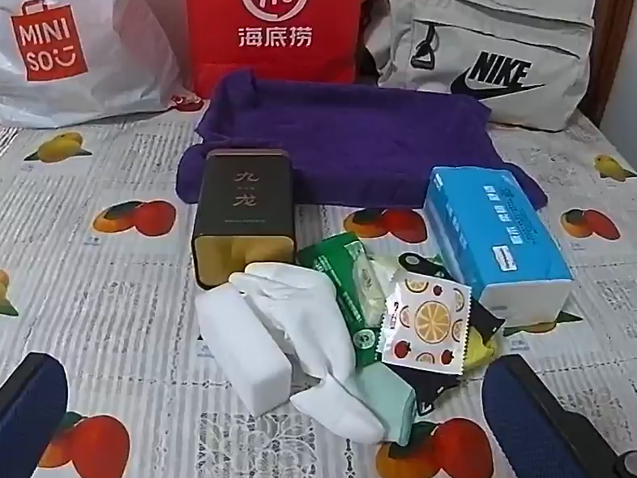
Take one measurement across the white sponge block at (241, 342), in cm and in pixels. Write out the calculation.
Actual span ≈ 9.0 cm
Edges: (209, 290), (279, 404)
Span in the image = √((279 - 209)² + (404 - 290)²) = 134 px
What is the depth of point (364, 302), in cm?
34.1
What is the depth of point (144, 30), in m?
0.570
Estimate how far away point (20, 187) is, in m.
0.508
